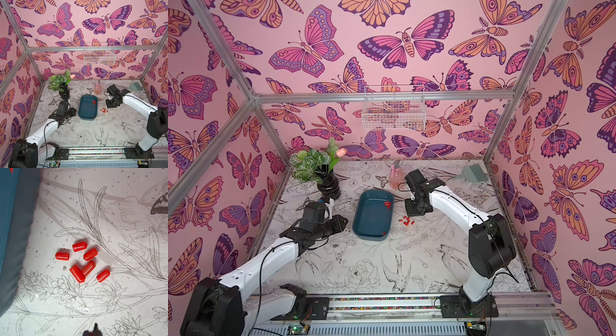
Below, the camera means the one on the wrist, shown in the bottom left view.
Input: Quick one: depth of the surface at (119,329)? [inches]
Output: 8.0in.
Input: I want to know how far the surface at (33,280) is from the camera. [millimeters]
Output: 212mm.
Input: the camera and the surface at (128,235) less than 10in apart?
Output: Yes.
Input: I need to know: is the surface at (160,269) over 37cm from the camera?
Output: No.
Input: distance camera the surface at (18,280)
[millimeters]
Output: 215mm.
